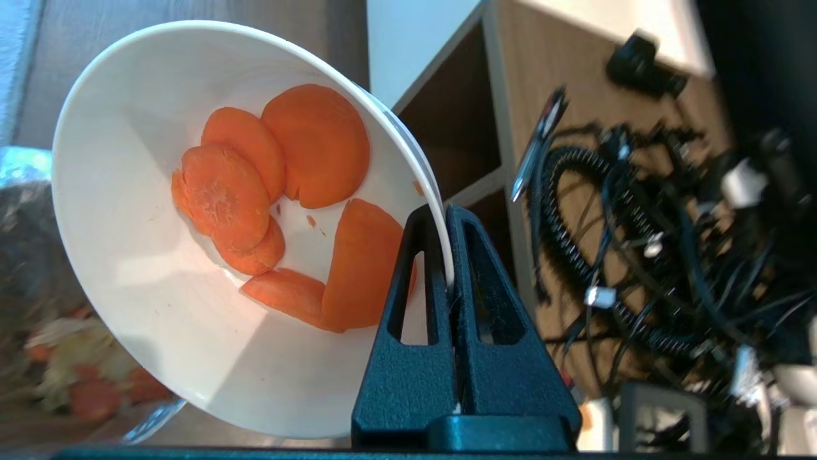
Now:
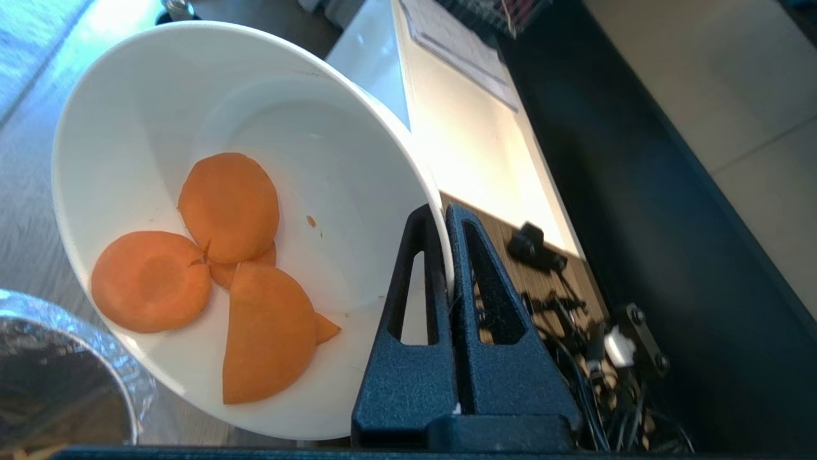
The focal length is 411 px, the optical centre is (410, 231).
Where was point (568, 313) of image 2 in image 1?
[681, 146]
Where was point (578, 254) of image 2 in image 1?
[705, 67]
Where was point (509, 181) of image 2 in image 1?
out of view
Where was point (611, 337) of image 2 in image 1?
[735, 173]
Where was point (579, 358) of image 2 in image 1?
[689, 198]
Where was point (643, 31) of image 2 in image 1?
out of view
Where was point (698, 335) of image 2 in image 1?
out of view
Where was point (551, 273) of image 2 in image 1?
[664, 98]
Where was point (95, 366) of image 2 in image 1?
hidden
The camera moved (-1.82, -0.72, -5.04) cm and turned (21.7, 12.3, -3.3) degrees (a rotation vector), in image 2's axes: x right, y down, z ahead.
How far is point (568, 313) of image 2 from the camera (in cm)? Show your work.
In image 1: (681, 146)
Lens distortion: small
Without the rotation = (681, 146) rotated by (-21.7, -12.3, 3.3) degrees = (568, 317)
Disparity in y = 317 - 313 = 4 px, too small to triangulate
Estimated depth ≈ 55.7 cm
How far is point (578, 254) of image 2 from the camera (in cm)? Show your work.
In image 1: (705, 67)
Lens distortion: small
Without the rotation = (705, 67) rotated by (-21.7, -12.3, 3.3) degrees = (578, 251)
Disparity in y = 251 - 254 = -3 px, too small to triangulate
Estimated depth ≈ 73.8 cm
